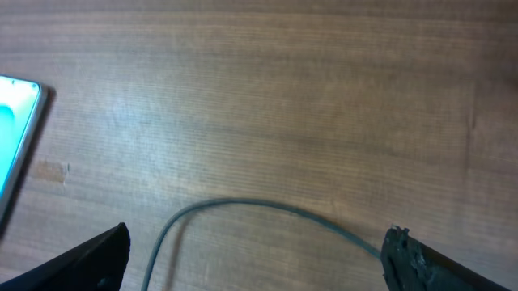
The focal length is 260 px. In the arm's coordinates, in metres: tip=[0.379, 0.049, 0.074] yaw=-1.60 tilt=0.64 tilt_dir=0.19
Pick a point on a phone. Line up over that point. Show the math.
Phone: at (22, 93)
Where the gripper would land: (276, 221)
Error right in the image ≈ -0.220 m
Error up in the image ≈ 0.103 m
Image right, in the arm's axes = (cos(yaw), sin(yaw)) = (cos(-1.60), sin(-1.60)) = (-0.029, -1.000)
Image up, in the arm's axes = (-sin(yaw), cos(yaw)) = (1.000, -0.029)
Move = error right × image right + error up × image up = -0.220 × (-0.029, -1.000) + 0.103 × (1.000, -0.029) = (0.109, 0.217) m
Goal = tip + move = (0.379, 0.049) + (0.109, 0.217) = (0.488, 0.266) m
Distance to move = √(0.109² + 0.217²) = 0.243 m
Lined up before the move (within 0.02 m)? 0.243 ≥ 0.02, so no
